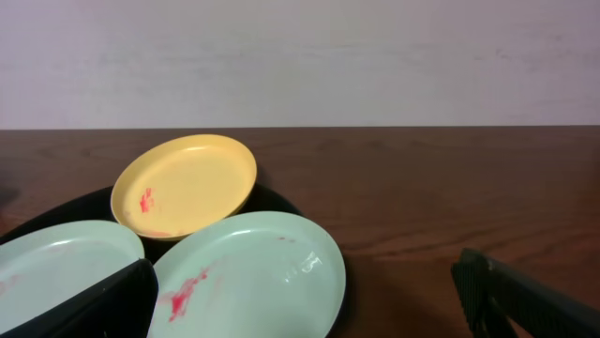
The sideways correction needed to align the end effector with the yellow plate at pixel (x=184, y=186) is 15 cm left.
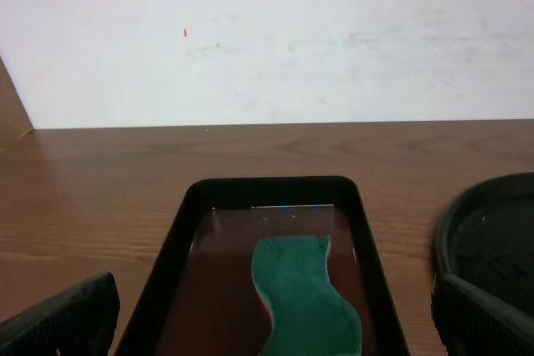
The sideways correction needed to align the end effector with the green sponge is 3 cm right.
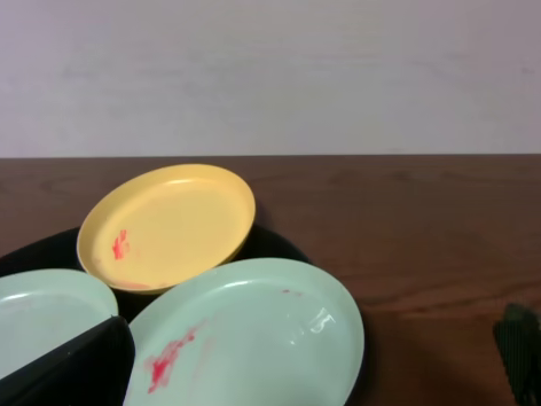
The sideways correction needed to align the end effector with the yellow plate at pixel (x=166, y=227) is 15 cm left.
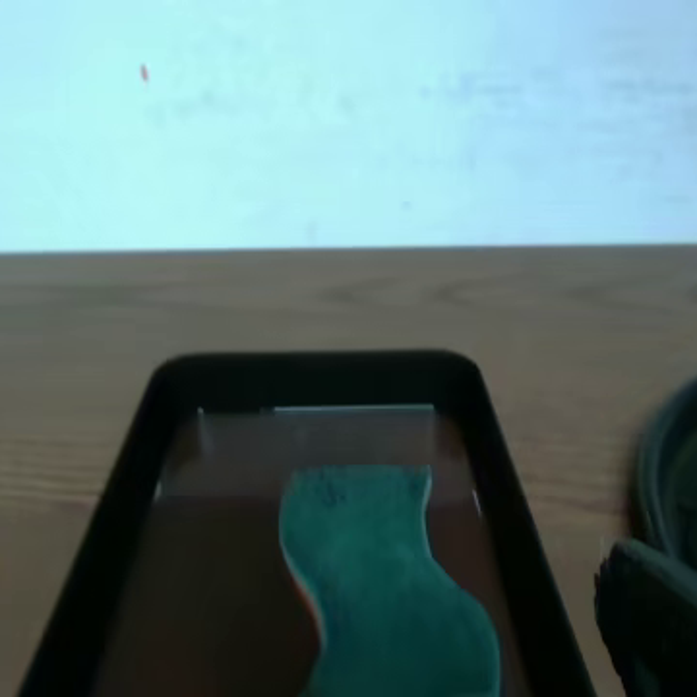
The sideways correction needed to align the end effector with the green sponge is 4 cm right.
